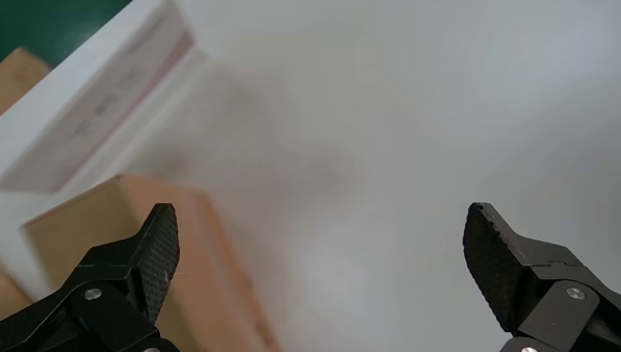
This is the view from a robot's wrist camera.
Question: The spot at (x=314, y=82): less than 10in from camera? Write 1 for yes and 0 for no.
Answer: 0

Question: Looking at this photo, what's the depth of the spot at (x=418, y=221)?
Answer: 43.9cm

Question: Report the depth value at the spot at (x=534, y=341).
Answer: 9.0cm

